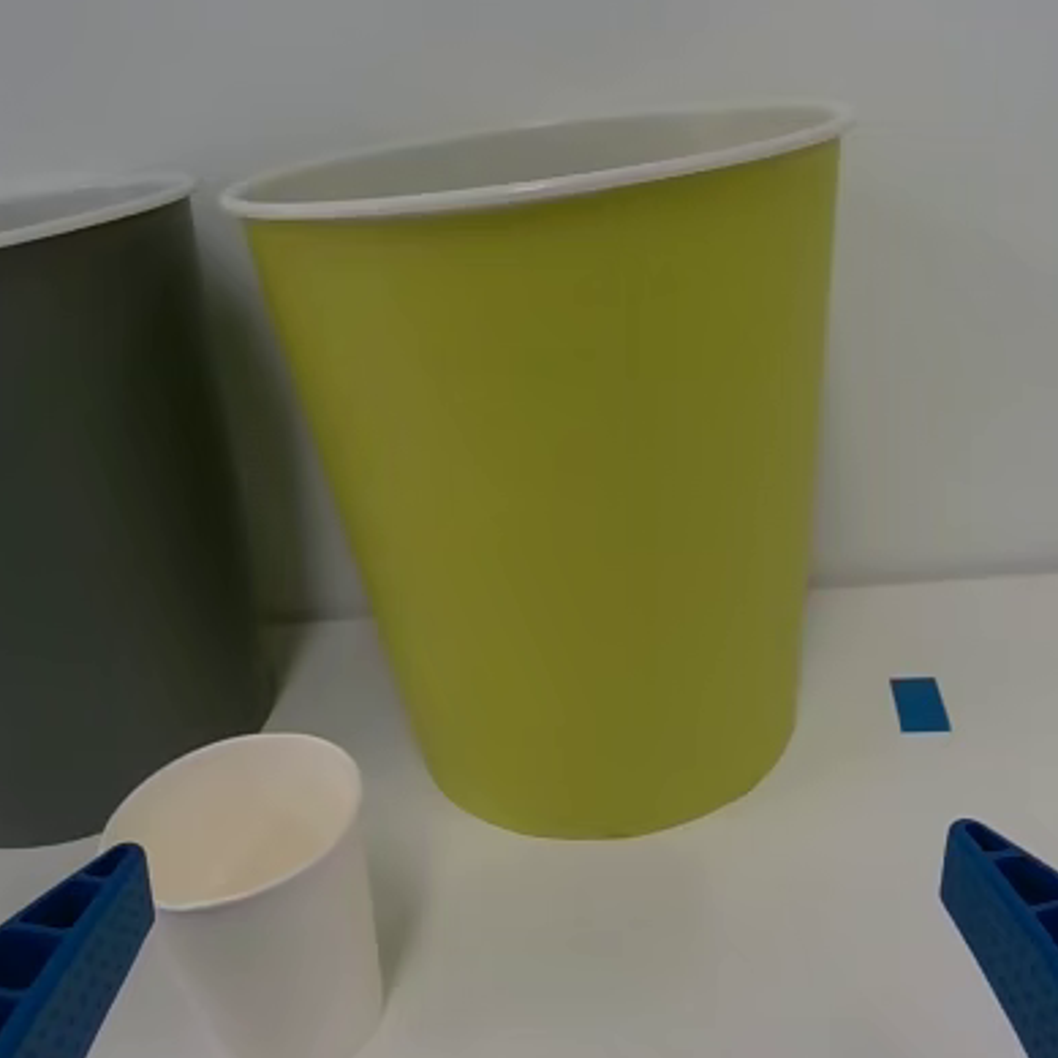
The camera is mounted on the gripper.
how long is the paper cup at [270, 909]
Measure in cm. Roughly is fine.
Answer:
10 cm
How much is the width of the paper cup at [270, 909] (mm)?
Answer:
57 mm
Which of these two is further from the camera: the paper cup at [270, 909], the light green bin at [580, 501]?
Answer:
the light green bin
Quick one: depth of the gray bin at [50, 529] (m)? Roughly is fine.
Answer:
0.37 m
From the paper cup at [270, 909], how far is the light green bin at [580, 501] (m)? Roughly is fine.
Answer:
0.14 m
